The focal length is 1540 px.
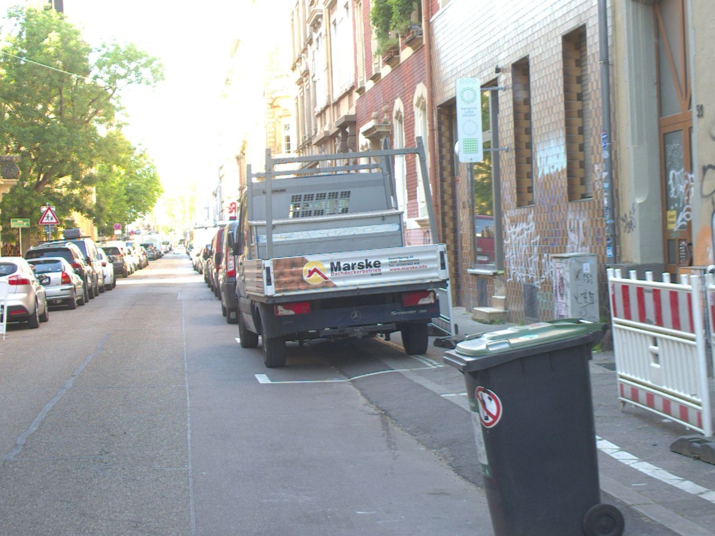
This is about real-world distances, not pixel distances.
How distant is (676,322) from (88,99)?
69742 mm

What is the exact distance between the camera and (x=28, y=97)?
71.9m

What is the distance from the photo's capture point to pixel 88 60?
2866 inches

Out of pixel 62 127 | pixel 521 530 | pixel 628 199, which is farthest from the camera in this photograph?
pixel 62 127

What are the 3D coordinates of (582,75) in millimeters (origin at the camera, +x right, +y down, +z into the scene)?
(2726, -2326, 18694)

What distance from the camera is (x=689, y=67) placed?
15.4m

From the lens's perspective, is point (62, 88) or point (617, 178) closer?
point (617, 178)

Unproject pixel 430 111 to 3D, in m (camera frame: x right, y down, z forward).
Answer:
(1.46, -3.12, 30.77)

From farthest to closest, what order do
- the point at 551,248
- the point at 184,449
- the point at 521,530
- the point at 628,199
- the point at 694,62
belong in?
the point at 551,248 > the point at 628,199 > the point at 694,62 > the point at 184,449 > the point at 521,530

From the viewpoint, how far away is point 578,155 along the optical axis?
18683 mm

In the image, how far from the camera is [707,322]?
943 cm

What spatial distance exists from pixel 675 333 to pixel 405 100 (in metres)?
24.3

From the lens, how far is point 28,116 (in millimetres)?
71962

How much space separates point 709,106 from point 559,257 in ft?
20.1

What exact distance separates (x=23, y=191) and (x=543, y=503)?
66595mm

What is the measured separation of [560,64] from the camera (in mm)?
19456

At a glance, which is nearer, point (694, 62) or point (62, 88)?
point (694, 62)

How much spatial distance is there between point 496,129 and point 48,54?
53098 mm

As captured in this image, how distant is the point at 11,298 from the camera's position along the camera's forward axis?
2930 centimetres

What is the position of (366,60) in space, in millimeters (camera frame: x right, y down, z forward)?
(250, -5538, 41307)

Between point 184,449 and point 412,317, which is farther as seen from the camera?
point 412,317

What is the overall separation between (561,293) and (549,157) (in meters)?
1.80

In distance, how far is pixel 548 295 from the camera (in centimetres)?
2082
